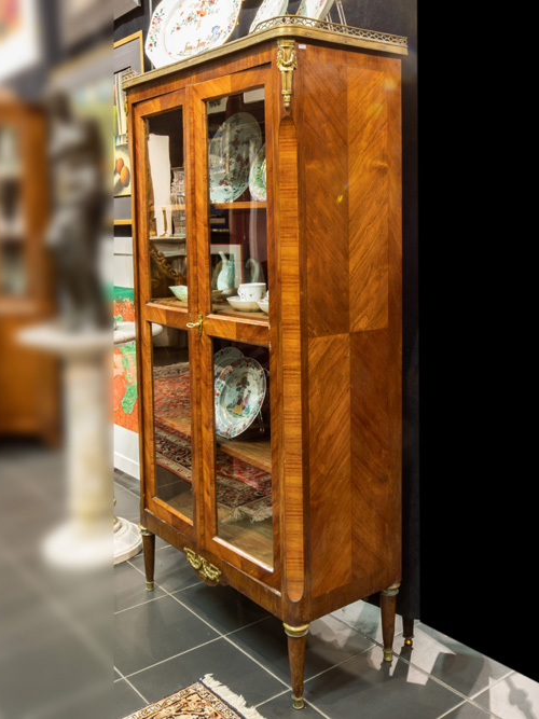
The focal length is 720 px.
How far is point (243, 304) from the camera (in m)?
2.037
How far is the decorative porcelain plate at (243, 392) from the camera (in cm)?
213.1
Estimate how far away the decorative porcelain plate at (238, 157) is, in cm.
202.0
